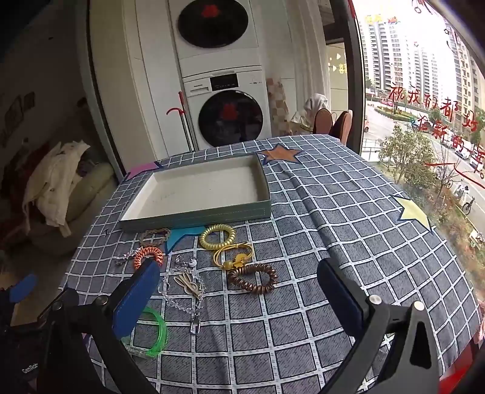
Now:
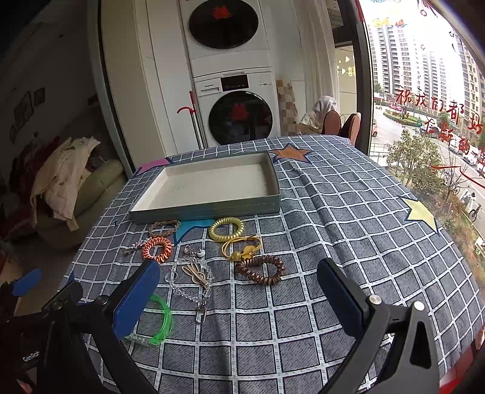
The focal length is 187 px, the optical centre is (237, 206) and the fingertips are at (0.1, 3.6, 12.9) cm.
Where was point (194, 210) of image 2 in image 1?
[185, 218]
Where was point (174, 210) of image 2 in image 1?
[164, 219]
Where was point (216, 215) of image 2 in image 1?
[207, 222]
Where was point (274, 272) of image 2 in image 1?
[267, 281]
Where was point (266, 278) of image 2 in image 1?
[259, 287]
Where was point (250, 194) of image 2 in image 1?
[240, 198]
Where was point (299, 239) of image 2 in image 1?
[291, 246]
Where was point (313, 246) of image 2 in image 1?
[305, 254]
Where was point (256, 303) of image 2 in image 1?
[251, 312]
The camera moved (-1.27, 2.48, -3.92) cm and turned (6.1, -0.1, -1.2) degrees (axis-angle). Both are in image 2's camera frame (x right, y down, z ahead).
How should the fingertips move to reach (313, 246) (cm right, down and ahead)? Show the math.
In image 1: (305, 254)
Lens distortion: small
Without the rotation = (305, 254) rotated by (-6.1, 0.1, 1.2) degrees = (306, 277)
Parallax in y = 277 − 246 = 31 px
Pixels from centre = 277 − 206 = 71 px
Depth = (focal length × move down − pixels from centre × move ahead) / parallax = (187 × 2.48 − 71 × (-3.92)) / 31 = (463.76 − (-278.32)) / 31 = 742.08 / 31 = 23.9 cm
Right of the camera ≈ 10.5 cm
Down from the camera ≈ 5.4 cm
From the fingertips = (right, down, depth) − fingertips = (10.5, 5.4, 23.9) − (0.1, 3.6, 12.9) = (10.4, 1.8, 11.0) cm
Would the fingertips close on that exact spot? no
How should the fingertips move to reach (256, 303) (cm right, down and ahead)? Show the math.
In image 1: (251, 312)
Lens distortion: too large to triangulate
Depth ≈ 19.1 cm
Right of the camera ≈ 2.2 cm
Down from the camera ≈ 11.0 cm
From the fingertips = (right, down, depth) − fingertips = (2.2, 11.0, 19.1) − (0.1, 3.6, 12.9) = (2.1, 7.4, 6.2) cm
Would the fingertips close on that exact spot? no
